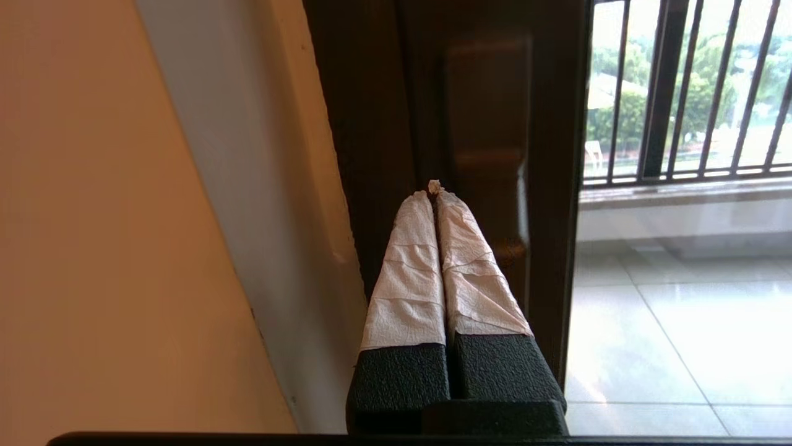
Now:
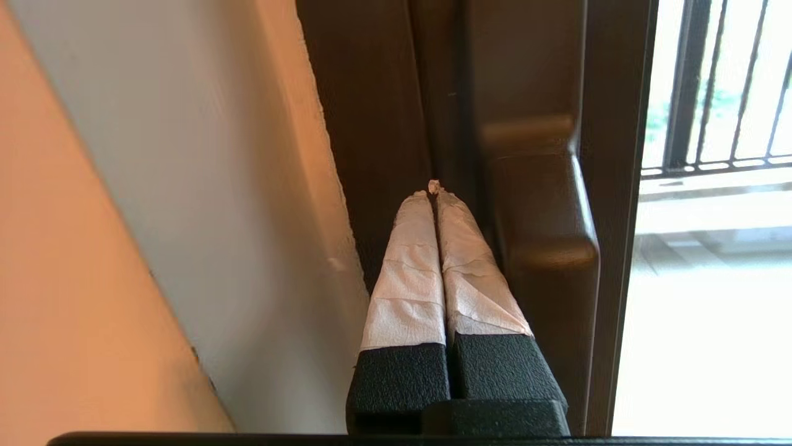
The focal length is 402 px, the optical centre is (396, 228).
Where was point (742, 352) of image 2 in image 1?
[697, 350]
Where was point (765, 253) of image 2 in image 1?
[724, 260]
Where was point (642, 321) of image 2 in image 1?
[608, 319]
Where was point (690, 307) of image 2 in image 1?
[653, 308]
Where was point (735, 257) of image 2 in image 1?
[697, 262]
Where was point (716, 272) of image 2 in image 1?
[679, 275]
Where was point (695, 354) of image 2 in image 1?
[654, 351]
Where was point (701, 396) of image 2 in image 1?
[657, 390]
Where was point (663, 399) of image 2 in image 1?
[622, 392]
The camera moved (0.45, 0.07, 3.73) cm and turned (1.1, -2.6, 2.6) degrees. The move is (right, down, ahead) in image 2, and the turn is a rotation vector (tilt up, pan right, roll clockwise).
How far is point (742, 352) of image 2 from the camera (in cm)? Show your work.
In image 1: (697, 350)
Lens distortion: small
With the camera's turn undone = (697, 350) rotated by (-1.1, 2.6, -2.6) degrees = (734, 348)
Shift in x = 734 - 742 = -8 px, too small to triangulate
Depth by eye: about 115.2 cm
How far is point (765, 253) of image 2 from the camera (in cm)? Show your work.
In image 1: (724, 260)
Lens distortion: small
With the camera's turn undone = (724, 260) rotated by (-1.1, 2.6, -2.6) degrees = (757, 253)
Shift in x = 757 - 765 = -8 px, too small to triangulate
Depth by eye: about 143.5 cm
